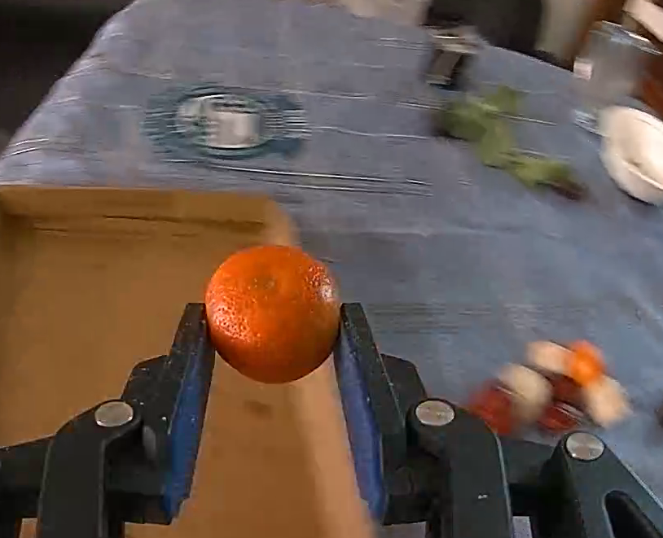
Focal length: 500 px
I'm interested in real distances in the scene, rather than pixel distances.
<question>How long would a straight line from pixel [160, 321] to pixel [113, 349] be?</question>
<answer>3.6 centimetres</answer>
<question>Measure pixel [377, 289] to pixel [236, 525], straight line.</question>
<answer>19.7 centimetres</answer>
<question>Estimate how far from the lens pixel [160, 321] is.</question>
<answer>29.7 centimetres</answer>
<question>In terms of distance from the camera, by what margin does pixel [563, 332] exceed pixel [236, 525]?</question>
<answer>14.7 centimetres</answer>
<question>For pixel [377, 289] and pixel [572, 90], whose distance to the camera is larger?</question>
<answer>Pixel [572, 90]</answer>
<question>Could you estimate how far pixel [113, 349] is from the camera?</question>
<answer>27.4 centimetres</answer>
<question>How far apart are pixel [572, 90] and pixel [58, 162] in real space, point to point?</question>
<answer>71.7 centimetres</answer>
